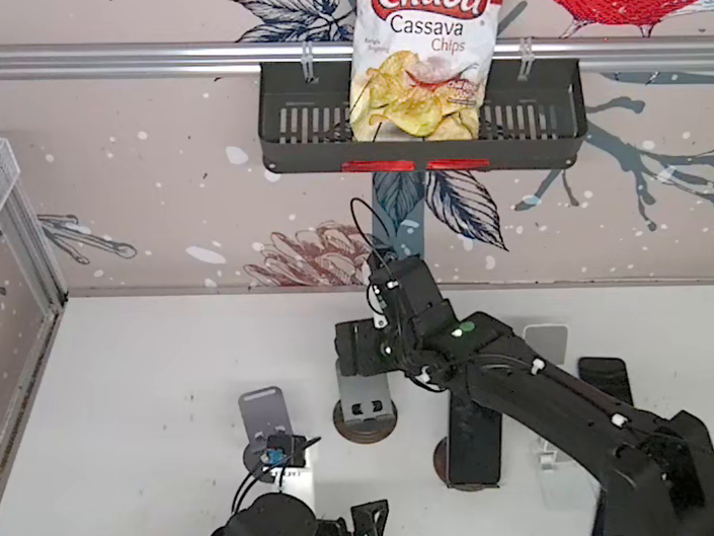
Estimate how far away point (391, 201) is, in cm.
116.6
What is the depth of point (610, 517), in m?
0.592
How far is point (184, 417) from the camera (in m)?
1.083
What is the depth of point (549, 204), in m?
1.169
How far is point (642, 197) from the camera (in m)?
1.159
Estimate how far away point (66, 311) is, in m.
1.223
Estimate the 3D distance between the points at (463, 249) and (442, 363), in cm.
55.6
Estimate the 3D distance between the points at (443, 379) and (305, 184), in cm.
53.0
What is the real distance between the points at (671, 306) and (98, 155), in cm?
93.5
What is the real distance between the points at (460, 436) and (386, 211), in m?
0.411
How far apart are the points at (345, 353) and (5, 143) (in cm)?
50.2
